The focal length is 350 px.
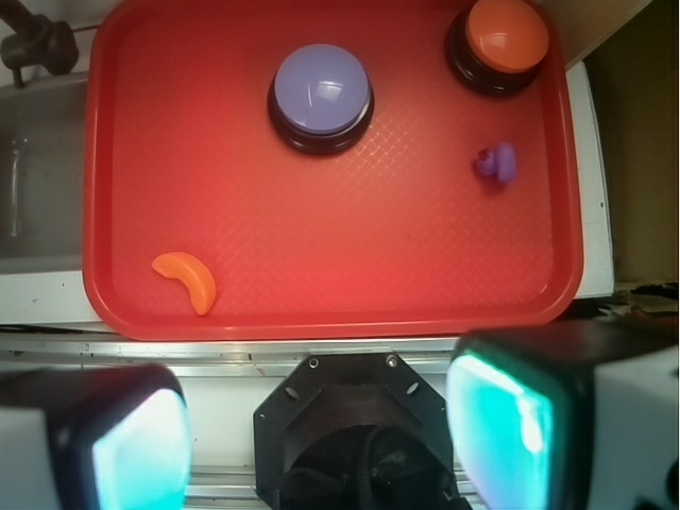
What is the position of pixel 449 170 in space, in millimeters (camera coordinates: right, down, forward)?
(109, -77, 297)

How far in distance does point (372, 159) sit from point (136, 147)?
20.0 cm

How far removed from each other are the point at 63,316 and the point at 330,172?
0.255 meters

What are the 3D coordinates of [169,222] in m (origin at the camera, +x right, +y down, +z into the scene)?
(-0.127, -0.031, 0.288)

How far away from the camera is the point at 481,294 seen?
0.960ft

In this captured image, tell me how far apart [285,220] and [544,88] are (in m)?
0.260

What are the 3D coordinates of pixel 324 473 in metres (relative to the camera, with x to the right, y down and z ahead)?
(0.001, 0.122, 0.196)

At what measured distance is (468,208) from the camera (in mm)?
296

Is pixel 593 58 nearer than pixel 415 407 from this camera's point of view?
No

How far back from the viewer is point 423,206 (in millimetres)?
295

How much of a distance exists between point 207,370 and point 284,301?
0.083 meters

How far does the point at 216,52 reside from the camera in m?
0.296

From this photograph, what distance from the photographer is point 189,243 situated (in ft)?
0.943

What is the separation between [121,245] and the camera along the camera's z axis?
0.286 metres

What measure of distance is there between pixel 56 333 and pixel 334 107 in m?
0.293

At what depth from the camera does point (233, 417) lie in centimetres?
28.0

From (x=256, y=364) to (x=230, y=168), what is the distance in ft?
0.536

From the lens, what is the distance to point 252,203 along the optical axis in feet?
0.953

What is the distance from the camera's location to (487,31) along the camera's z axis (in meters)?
0.269
